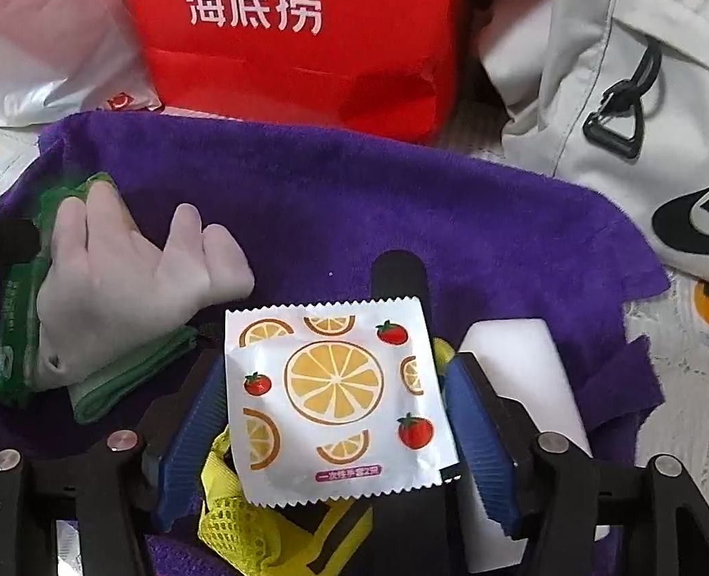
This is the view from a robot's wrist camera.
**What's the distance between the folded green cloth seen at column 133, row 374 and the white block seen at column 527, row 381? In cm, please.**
15.4 cm.

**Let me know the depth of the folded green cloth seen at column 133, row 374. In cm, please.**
16.1 cm.

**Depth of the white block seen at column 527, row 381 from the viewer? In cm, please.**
12.1 cm.

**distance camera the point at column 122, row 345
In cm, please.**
15.4 cm.

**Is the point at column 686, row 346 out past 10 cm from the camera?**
Yes.

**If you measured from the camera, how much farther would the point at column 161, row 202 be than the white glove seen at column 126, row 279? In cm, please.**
7.7 cm.

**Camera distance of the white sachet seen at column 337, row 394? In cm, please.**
11.8 cm.

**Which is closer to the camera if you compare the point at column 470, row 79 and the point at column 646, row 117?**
The point at column 646, row 117.

